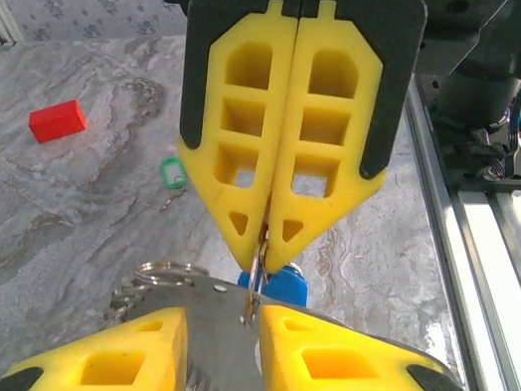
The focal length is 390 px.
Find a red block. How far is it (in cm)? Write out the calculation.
Location: (55, 121)
Endpoints: (31, 129), (82, 113)
Size in pixels = sqrt((82 - 31)^2 + (129 - 113)^2) = 53 px
Real size ≈ 6.3 cm
Distance = focal length * real size / size in pixels = 390 * 6.3 / 53 = 46.4 cm
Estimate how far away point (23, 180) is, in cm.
43.7
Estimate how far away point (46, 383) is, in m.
0.061
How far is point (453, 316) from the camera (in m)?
0.271
